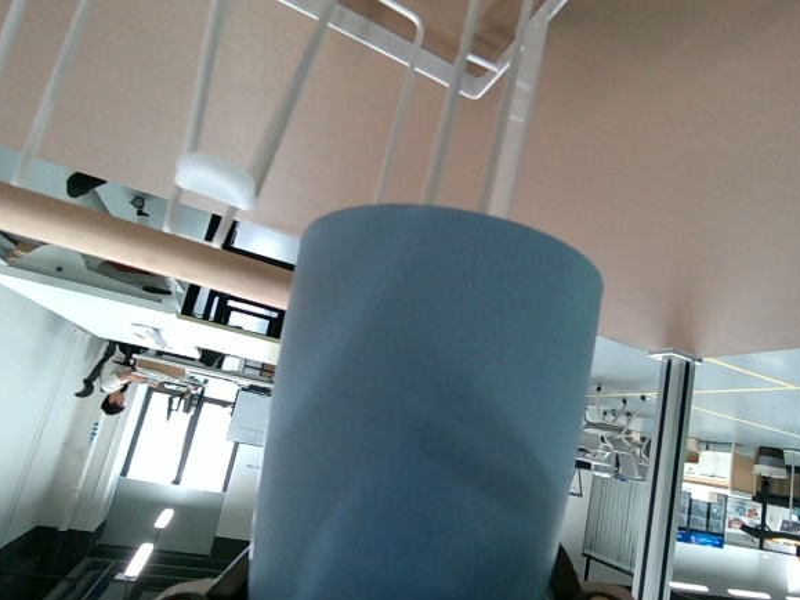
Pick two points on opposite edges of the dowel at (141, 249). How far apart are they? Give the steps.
Actual size ≈ 1.3 cm
Endpoints: (136, 266), (148, 227)
Size in the image = √((148 - 136)² + (266 - 227)²) = 41 px
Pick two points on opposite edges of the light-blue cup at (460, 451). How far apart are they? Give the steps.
Actual size ≈ 6.4 cm
Endpoints: (270, 422), (573, 469)
Size in the image = √((573 - 270)² + (469 - 422)²) = 307 px
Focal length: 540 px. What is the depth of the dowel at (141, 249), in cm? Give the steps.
Distance = focal length · actual size / size in the image = 540 · 1.3 / 41 = 17.1 cm
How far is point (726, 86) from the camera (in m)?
0.277
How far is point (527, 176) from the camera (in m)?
0.406
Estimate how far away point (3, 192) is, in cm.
15.2
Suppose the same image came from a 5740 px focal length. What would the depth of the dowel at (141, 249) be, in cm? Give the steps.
Distance = focal length · actual size / size in the image = 5740 · 1.3 / 41 = 182.0 cm
